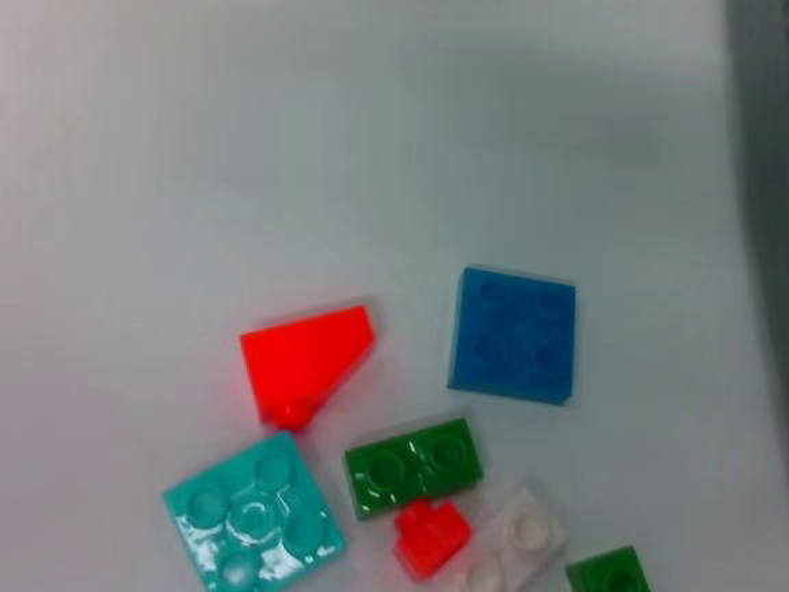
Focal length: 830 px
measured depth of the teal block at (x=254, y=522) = 7.3 in
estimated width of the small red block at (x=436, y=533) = 0.7 in
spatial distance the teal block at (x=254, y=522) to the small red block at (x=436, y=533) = 1.6 in
